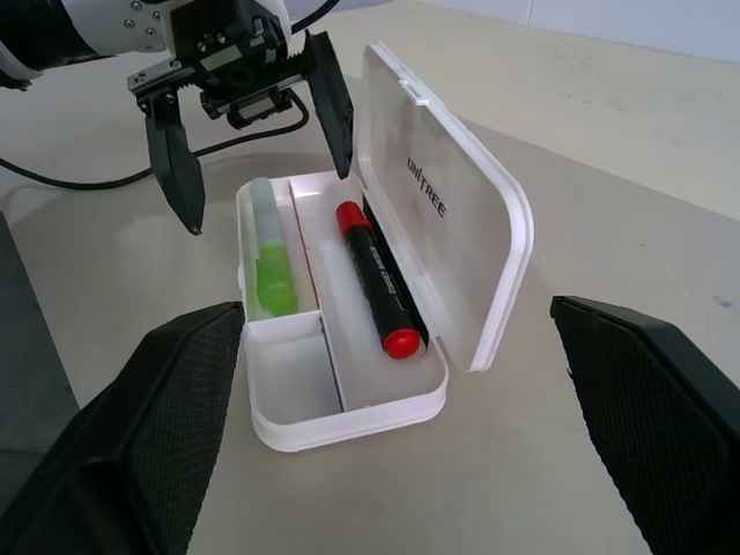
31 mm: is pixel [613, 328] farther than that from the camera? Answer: yes
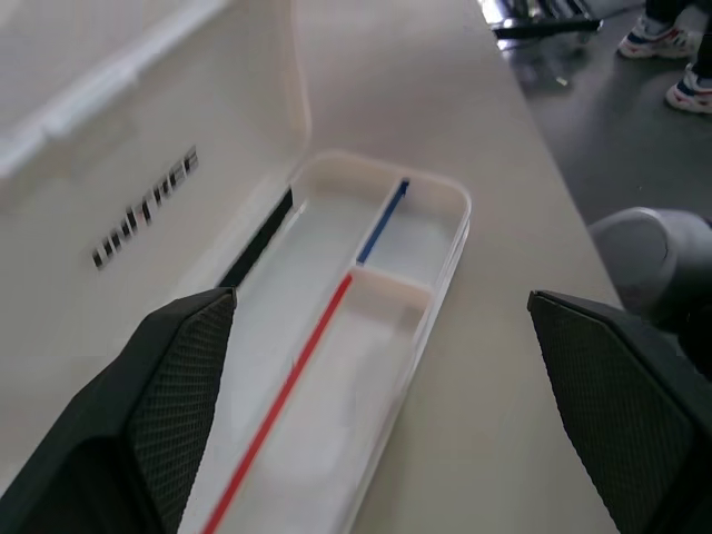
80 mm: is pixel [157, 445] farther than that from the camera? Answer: no
